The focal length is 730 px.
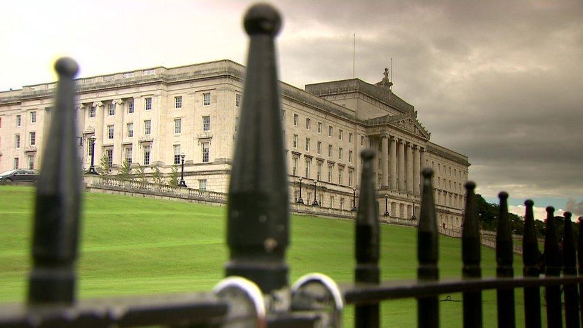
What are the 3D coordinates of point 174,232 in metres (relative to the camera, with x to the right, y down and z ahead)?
(-5.52, 3.23, 34.19)

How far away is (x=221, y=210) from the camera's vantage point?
51344mm

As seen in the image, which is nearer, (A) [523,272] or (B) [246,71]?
(B) [246,71]

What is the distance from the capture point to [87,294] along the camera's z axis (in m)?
15.9

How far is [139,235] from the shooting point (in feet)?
106

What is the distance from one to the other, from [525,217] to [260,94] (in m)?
3.95

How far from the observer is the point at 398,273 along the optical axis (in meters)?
28.9

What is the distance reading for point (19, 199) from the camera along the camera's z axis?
38.3 metres

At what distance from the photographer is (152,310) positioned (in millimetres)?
2068

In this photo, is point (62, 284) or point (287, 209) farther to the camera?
point (287, 209)

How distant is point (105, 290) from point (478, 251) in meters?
14.1

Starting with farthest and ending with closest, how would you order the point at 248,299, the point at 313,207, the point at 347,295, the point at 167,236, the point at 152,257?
1. the point at 313,207
2. the point at 167,236
3. the point at 152,257
4. the point at 347,295
5. the point at 248,299

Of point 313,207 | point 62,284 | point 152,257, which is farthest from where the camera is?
point 313,207

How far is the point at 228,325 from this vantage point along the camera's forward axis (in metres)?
2.40

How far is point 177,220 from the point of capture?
37.7 meters

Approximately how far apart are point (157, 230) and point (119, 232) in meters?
2.31

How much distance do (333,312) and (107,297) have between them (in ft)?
3.20

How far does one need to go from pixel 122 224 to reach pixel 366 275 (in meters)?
31.5

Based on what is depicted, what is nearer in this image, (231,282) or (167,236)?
(231,282)

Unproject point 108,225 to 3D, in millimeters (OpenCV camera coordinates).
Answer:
(-8347, 2805, 33125)

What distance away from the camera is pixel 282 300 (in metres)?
2.69

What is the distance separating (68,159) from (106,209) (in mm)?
38173

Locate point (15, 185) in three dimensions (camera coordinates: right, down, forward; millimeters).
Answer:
(-20855, 1623, 54844)
